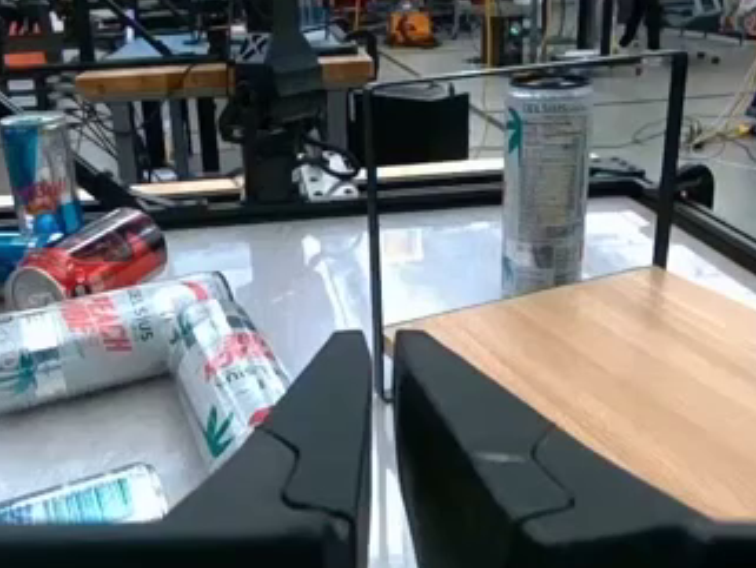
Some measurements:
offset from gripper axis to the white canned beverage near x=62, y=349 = left: 14.5 centimeters and down: 14.2 centimeters
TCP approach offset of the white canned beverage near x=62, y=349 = 27.8 centimeters
